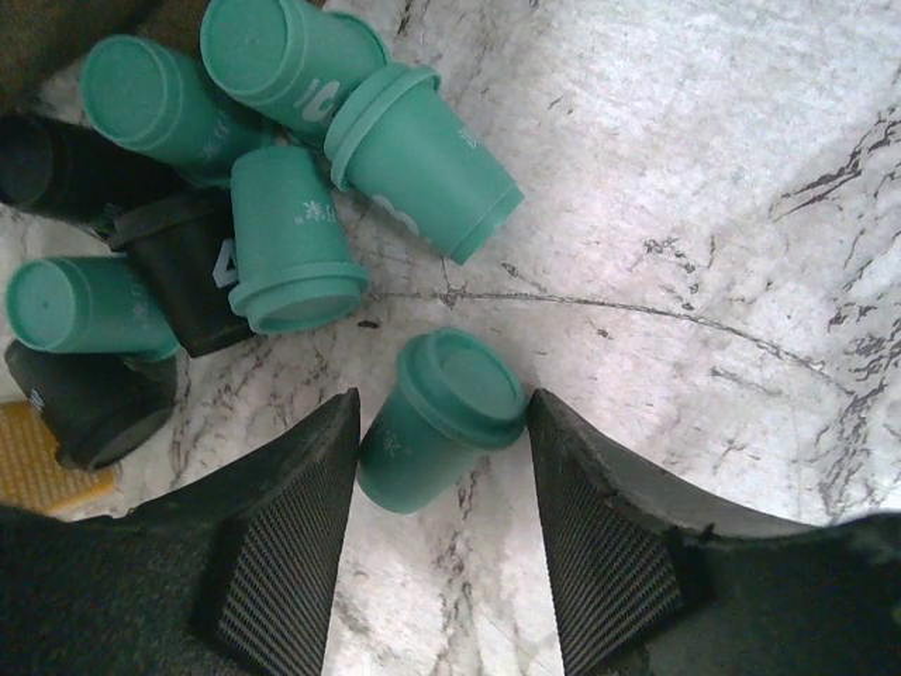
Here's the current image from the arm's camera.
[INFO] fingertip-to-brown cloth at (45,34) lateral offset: 3.4 in left
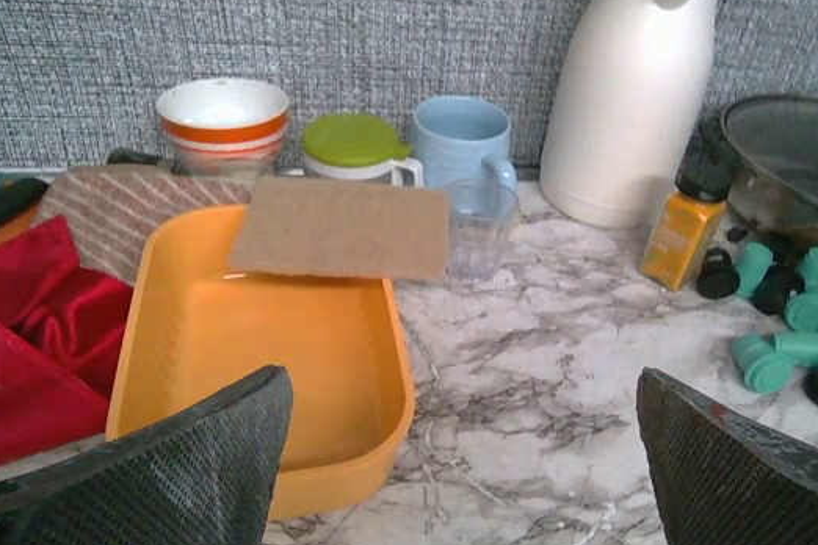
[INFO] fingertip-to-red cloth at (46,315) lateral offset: 11.2 in left
